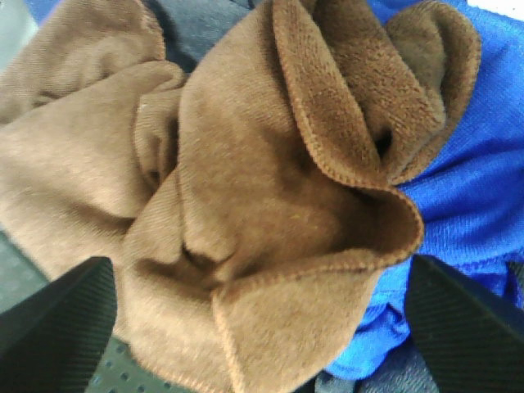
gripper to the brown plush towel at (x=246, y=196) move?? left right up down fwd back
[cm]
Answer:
0.5 to the left, 0.7 up and 5.1 forward
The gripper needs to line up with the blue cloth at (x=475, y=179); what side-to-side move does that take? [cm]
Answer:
8.4 to the right
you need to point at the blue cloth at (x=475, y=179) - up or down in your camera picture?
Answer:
up
